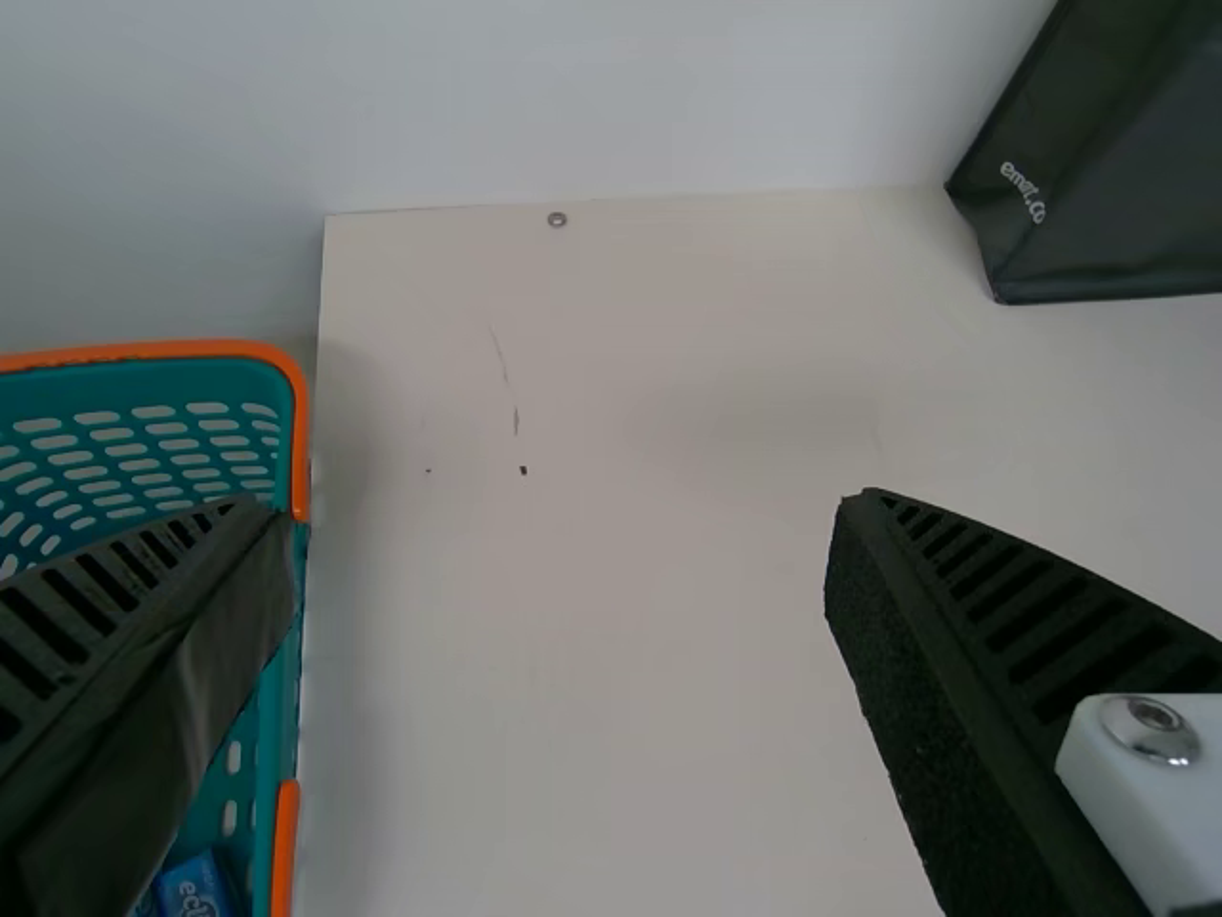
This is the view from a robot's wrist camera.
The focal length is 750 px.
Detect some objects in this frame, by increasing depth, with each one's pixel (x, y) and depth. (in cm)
1. small metal washer: [1121, 719], 6.4 cm
2. black bag: [1096, 170], 45.8 cm
3. teal plastic basket: [96, 444], 48.4 cm

